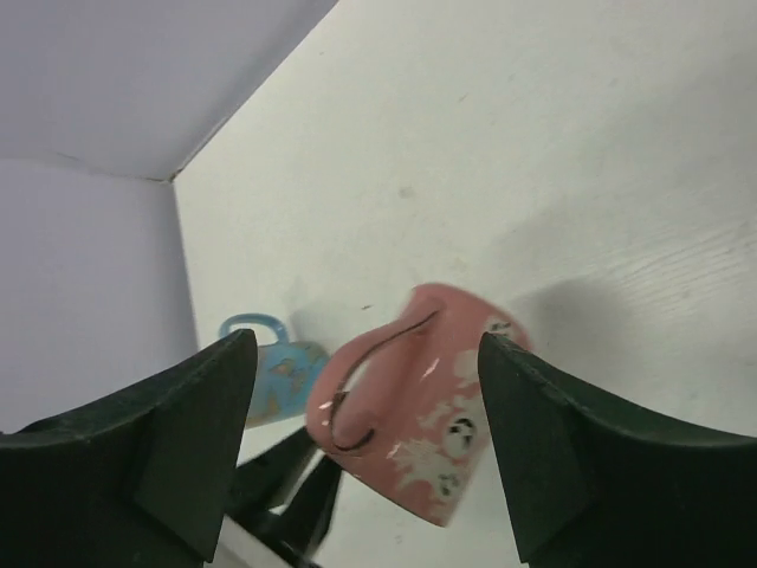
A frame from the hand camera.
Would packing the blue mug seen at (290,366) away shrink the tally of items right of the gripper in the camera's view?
no

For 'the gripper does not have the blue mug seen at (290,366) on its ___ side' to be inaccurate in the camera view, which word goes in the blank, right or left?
left

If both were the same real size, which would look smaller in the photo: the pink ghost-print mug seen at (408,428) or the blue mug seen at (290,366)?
the blue mug

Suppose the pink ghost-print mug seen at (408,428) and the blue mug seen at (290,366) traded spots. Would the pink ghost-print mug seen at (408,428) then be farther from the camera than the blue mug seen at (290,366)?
yes

